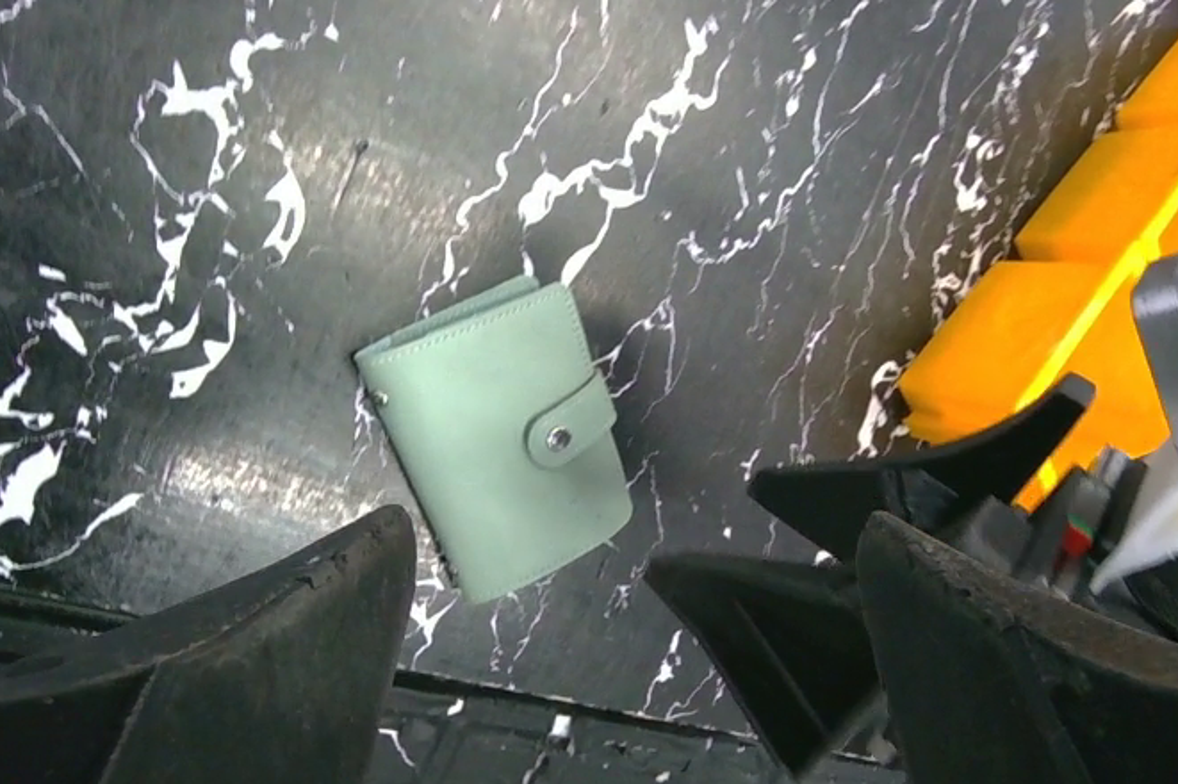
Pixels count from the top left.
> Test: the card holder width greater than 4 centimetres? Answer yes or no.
yes
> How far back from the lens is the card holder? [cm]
27.0
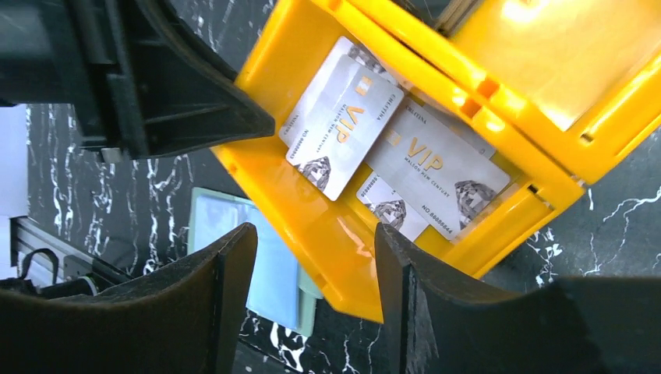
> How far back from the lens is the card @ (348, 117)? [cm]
22.3
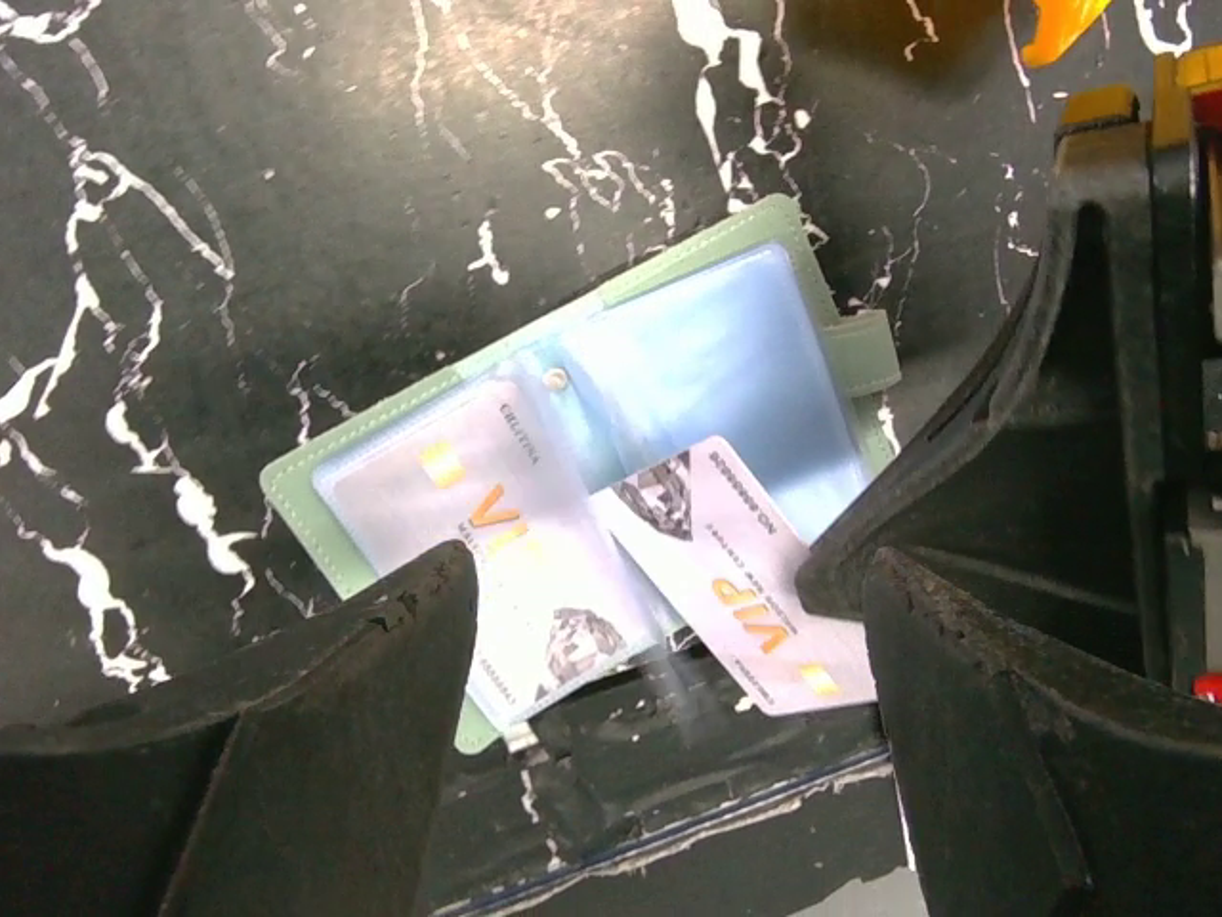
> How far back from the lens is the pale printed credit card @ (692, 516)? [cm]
21.3
